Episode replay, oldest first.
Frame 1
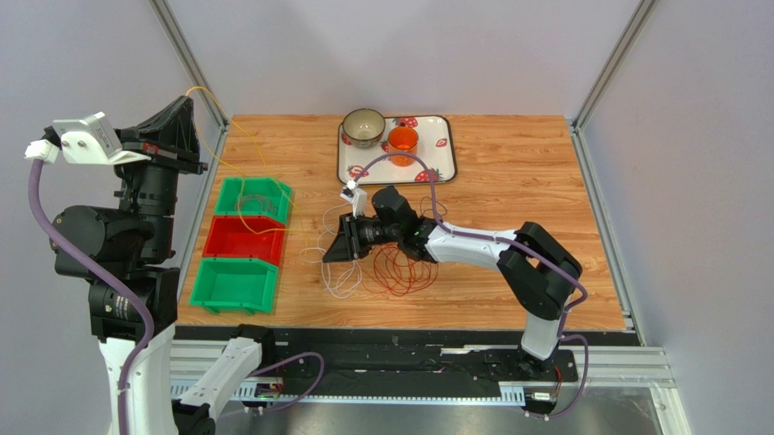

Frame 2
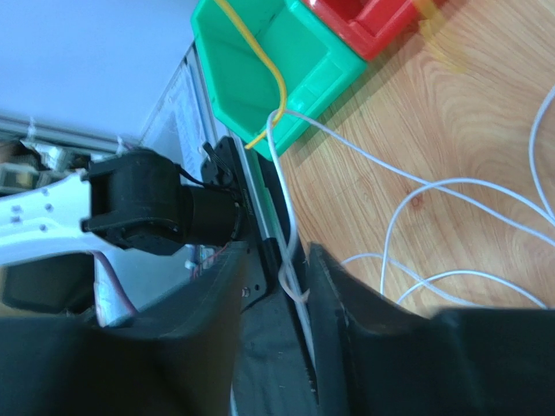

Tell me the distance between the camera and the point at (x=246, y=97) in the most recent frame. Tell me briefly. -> 360 mm, roughly.
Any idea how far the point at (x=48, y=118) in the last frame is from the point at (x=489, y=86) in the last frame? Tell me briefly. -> About 651 mm.
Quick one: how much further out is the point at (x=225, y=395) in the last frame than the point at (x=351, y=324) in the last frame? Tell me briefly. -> 22 mm.
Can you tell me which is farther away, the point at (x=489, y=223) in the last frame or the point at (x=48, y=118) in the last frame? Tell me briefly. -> The point at (x=48, y=118) in the last frame, I'd say.
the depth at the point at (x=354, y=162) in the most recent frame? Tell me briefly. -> That's 304 mm.
